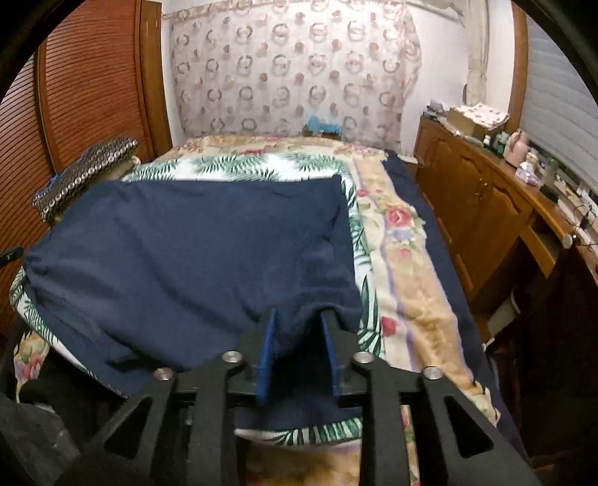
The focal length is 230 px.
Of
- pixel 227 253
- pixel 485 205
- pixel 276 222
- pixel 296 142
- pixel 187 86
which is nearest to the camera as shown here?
pixel 227 253

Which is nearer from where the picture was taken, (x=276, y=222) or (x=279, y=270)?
(x=279, y=270)

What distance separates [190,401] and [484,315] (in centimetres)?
142.7

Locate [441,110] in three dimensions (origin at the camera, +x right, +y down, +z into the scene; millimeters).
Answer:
(1109, -1147, 1351)

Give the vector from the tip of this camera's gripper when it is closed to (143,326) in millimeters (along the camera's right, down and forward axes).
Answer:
(-125, 20, 18)

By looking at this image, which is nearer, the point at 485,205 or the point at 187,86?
the point at 485,205

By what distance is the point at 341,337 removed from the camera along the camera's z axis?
8.9 cm

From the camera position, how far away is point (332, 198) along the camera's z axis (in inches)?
11.94

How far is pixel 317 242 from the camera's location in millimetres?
238

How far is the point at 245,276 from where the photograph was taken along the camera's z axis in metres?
0.201

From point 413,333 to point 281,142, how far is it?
1293 millimetres

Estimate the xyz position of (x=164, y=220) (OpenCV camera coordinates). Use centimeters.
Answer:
(-16.8, -4.2, 25.0)

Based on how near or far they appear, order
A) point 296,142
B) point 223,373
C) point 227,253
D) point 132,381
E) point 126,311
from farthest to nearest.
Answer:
point 296,142 → point 227,253 → point 126,311 → point 132,381 → point 223,373

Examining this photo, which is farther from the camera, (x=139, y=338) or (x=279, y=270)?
(x=279, y=270)

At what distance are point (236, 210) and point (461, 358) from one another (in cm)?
53.3

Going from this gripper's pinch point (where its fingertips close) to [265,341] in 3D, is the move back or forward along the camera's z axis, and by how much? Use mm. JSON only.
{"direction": "back", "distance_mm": 46}

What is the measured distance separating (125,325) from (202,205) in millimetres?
179

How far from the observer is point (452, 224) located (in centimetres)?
125.7

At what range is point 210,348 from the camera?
0.486ft

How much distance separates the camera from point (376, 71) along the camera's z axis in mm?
1420

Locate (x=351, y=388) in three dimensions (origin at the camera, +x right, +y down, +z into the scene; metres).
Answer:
(0.015, 0.041, 0.063)

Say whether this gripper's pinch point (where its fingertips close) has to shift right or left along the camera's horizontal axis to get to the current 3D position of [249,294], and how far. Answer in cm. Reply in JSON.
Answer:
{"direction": "left", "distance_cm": 4.4}

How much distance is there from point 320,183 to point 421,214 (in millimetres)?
632

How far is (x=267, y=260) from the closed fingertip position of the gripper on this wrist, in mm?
100

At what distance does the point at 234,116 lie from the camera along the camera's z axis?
1.839 meters

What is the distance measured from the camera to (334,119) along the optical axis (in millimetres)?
1798

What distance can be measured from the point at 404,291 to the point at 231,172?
46.5 cm
